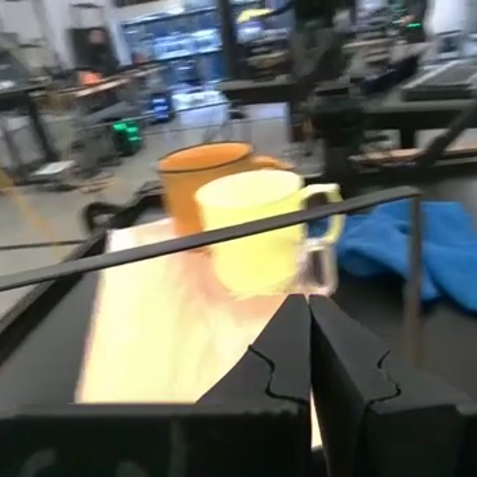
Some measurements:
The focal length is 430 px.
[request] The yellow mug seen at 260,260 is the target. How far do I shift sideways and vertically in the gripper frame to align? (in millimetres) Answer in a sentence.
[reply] In the gripper's frame, pointing the fingers straight at the yellow mug seen at 260,260 calls for a shift of 16 mm left and 57 mm down.
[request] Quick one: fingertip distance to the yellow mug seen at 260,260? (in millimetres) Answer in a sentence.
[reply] The distance from the fingertips to the yellow mug seen at 260,260 is 187 mm.
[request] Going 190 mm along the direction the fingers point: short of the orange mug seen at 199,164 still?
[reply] yep
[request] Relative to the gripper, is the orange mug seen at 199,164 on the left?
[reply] yep
